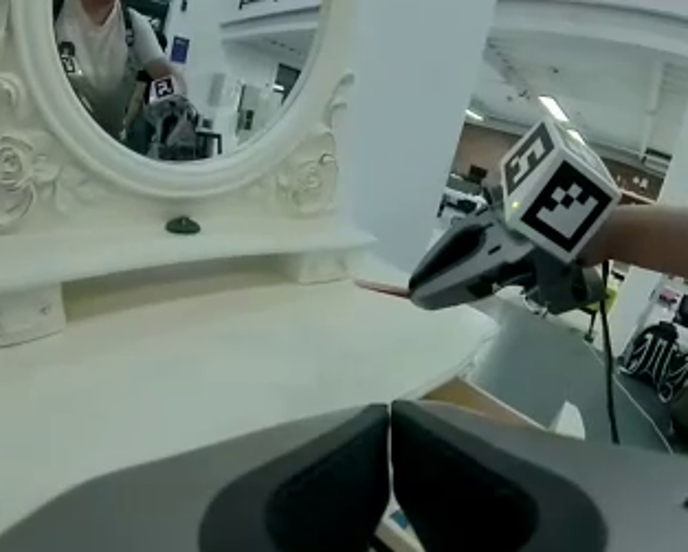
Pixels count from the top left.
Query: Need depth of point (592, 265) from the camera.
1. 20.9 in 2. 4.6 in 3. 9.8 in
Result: 3
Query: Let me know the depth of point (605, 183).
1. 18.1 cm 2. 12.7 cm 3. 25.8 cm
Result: 1
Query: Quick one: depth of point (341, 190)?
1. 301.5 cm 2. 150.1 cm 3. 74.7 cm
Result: 3
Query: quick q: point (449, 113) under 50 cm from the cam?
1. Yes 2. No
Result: 2
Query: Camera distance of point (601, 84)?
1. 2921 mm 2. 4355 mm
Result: 1
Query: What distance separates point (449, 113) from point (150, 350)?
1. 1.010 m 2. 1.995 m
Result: 1
